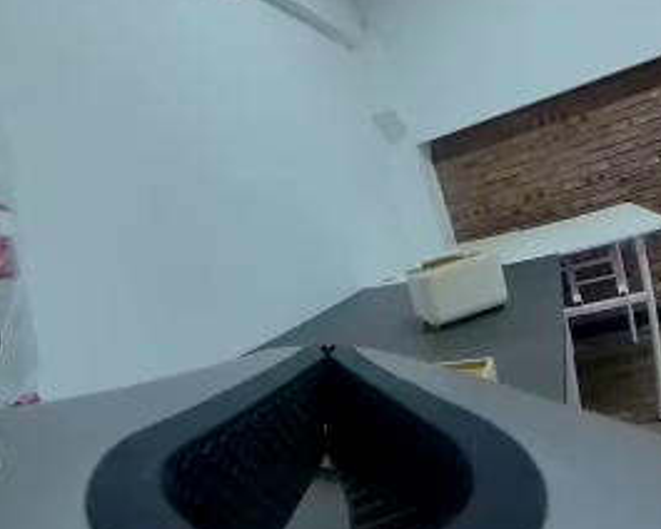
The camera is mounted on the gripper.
Query: Camera-to-surface at [88, 126] range?
Result: Approximately 73.8 cm.
Query: Could you work out the distance between the surface at [315, 138] and the surface at [88, 126]?
Result: Looks like 94.9 cm.
Query: For this image, determine the depth of the surface at [594, 365].
Result: 166.4 cm, roughly.
Query: Kindly provide the distance between the surface at [23, 238] and the surface at [594, 365].
Result: Around 222.2 cm, point to point.
Query: please estimate depth for the surface at [225, 253]
Result: About 103.3 cm.
